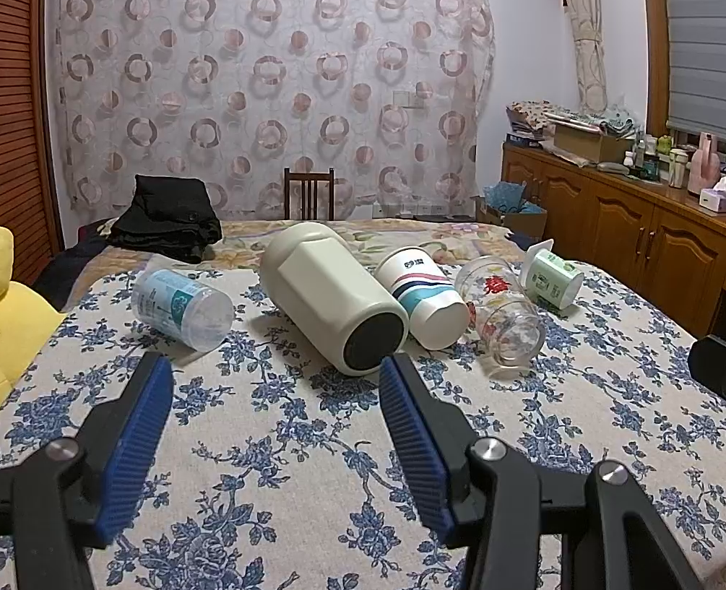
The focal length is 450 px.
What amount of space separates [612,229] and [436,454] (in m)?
1.755

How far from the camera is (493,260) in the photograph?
417mm

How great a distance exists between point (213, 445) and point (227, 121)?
1954 millimetres

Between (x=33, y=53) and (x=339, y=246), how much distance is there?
115.4 centimetres

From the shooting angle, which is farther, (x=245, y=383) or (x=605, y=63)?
(x=605, y=63)

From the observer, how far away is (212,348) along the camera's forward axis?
0.357 meters

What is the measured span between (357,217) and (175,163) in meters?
0.952

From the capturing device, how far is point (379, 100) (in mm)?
2022

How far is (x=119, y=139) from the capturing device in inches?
71.20

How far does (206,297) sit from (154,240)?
931 millimetres

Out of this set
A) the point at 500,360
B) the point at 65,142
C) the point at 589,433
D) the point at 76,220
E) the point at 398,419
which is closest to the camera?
the point at 398,419

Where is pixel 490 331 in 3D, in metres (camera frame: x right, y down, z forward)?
(0.107, 0.032, 0.361)

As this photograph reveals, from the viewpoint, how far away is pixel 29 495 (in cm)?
5.4

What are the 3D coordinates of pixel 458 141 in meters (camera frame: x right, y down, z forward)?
(0.513, -0.767, 2.162)

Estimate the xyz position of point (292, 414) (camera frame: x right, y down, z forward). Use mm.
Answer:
(-46, 83, 299)

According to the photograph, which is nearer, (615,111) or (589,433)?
(589,433)

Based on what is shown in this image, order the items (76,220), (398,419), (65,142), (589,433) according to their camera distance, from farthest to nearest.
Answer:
(76,220), (65,142), (589,433), (398,419)

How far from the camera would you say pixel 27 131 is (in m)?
0.878

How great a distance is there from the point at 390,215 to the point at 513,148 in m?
0.770

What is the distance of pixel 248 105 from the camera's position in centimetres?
189.9

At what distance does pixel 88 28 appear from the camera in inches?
60.03

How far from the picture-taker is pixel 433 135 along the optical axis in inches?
83.95

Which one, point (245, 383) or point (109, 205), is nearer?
point (245, 383)
